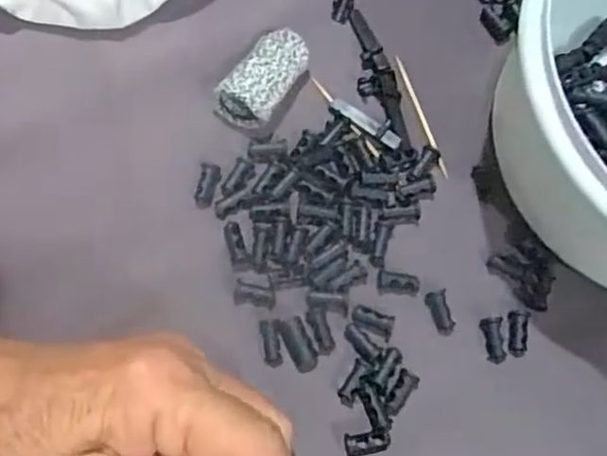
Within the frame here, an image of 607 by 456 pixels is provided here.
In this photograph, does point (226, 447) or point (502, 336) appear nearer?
point (226, 447)

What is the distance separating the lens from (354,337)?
25.1cm

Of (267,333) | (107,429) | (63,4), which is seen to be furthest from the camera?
(63,4)

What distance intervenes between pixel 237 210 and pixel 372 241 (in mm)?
57

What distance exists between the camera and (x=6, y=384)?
0.624 ft

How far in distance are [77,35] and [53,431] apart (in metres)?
0.182

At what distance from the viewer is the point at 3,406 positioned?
0.610ft

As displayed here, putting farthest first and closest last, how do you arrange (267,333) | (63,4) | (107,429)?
(63,4), (267,333), (107,429)

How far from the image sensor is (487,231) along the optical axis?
271mm

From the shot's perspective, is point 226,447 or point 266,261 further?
point 266,261

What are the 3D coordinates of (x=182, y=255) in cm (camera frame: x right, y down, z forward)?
(-4.9, 1.1, 26.1)

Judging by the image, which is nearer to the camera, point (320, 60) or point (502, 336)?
point (502, 336)

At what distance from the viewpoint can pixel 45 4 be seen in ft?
0.922

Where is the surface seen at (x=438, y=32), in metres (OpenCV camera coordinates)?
(0.062, -0.090, 0.297)

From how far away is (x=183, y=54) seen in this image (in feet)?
0.936

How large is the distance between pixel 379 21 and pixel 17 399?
215 mm

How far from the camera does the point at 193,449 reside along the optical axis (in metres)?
0.191

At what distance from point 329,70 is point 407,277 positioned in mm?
100

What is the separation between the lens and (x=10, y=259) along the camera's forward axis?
0.253 meters

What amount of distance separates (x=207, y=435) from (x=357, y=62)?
17.7 cm

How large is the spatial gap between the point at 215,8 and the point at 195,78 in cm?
3.9

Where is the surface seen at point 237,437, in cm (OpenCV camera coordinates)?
(-1.9, 6.2, 19.1)

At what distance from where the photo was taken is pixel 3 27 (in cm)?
28.6
